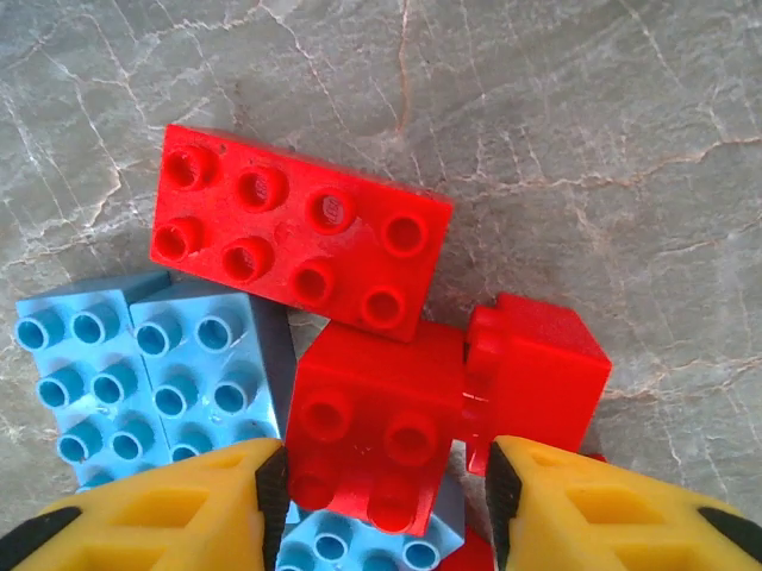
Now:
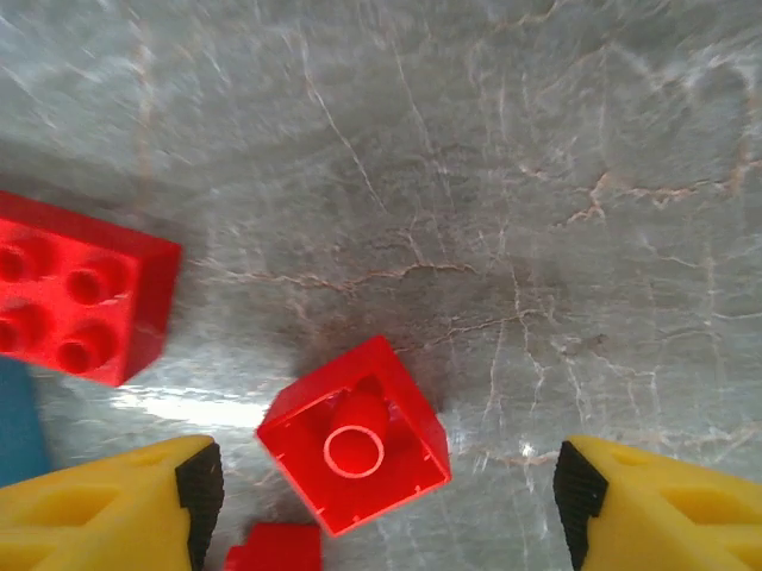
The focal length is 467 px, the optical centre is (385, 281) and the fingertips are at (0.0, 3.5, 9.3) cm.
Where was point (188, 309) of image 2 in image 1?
[456, 232]
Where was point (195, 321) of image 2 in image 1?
[464, 244]
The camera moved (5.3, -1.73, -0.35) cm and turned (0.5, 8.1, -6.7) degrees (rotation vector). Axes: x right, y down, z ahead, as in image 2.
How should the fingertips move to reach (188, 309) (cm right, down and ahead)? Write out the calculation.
Same point in image 1: (456, 232)
Lens distortion: small
With the camera's turn undone = (456, 232) rotated by (-0.5, -8.1, 6.7) degrees = (394, 241)
Disparity in x = 394 - 188 = 206 px
Pixels from centre = 394 - 385 = 9 px
Depth = (focal length * move right - pixels from centre * move ahead) / disparity = (467 * 5.3 - 9 * (-0.35)) / 206 = (2475.1 - (-3.15)) / 206 = 2478.25 / 206 = 12.0 cm
Right of the camera = (x - centre x) * depth / focal length = (188 - 385) * 12.0 / 467 = -5.1 cm
Down from the camera = (y - centre y) * depth / focal length = (309 - 281) * 12.0 / 467 = 0.7 cm
Offset = (right, down, depth) - fingertips = (-5.1, 0.7, 12.0) - (0.0, 3.5, 9.3) = (-5.1, -2.8, 2.7) cm
Between the fingers? no
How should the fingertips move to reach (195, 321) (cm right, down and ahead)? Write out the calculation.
Same point in image 1: (464, 244)
Lens distortion: small
With the camera's turn undone = (464, 244) rotated by (-0.5, -8.1, 6.7) degrees = (401, 254)
Disparity in x = 401 - 195 = 206 px
Pixels from centre = 401 - 385 = 16 px
Depth = (focal length * move right - pixels from centre * move ahead) / disparity = (467 * 5.3 - 16 * (-0.35)) / 206 = (2475.1 - (-5.6)) / 206 = 2480.7 / 206 = 12.0 cm
Right of the camera = (x - centre x) * depth / focal length = (195 - 385) * 12.0 / 467 = -4.9 cm
Down from the camera = (y - centre y) * depth / focal length = (321 - 281) * 12.0 / 467 = 1.0 cm
Offset = (right, down, depth) - fingertips = (-4.9, 1.0, 12.0) - (0.0, 3.5, 9.3) = (-4.9, -2.5, 2.7) cm
Between the fingers? no
